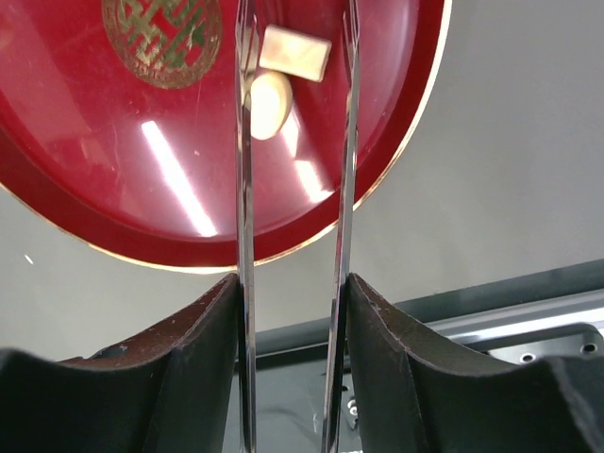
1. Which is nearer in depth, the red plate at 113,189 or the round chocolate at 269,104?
the round chocolate
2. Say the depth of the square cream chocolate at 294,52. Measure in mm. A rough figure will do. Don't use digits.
one hundred ninety-four millimetres
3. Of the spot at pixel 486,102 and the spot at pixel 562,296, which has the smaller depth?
the spot at pixel 486,102
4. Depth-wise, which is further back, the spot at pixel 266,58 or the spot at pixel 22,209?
the spot at pixel 22,209
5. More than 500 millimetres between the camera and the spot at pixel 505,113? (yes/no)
no
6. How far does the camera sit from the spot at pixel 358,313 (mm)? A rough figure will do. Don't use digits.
one hundred seventeen millimetres
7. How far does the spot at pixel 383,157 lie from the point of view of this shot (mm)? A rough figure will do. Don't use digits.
two hundred ten millimetres
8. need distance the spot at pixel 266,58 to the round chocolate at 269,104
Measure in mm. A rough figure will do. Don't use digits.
twenty-four millimetres
